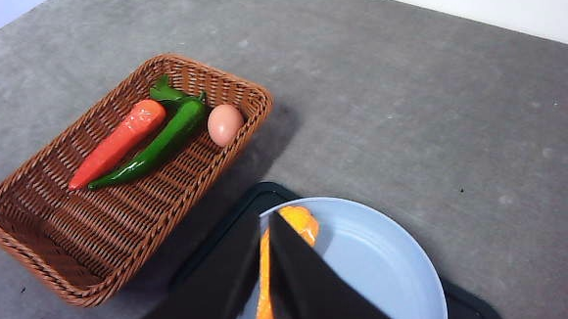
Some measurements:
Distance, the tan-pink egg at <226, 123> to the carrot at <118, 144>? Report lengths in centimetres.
13.0 cm
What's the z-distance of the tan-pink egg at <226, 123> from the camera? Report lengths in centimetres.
50.4 cm
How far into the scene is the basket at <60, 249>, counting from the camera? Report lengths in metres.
0.460 m
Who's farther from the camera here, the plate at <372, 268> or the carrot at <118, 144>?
The carrot
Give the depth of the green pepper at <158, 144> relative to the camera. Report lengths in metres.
0.508 m
